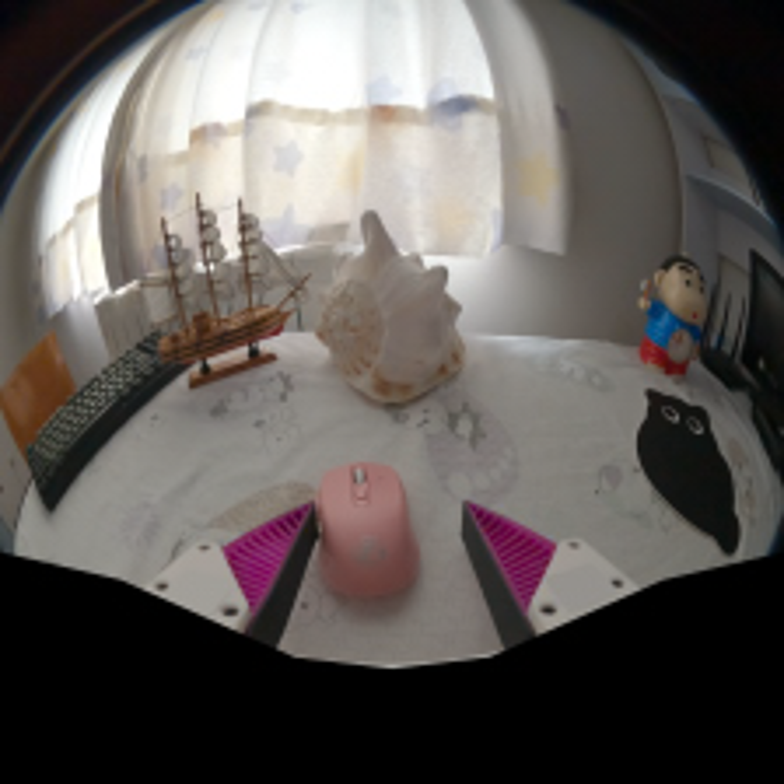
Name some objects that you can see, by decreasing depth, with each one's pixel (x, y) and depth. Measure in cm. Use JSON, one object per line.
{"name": "wooden model ship", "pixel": [211, 330], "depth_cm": 32.6}
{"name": "white conch shell", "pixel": [386, 320], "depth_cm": 30.3}

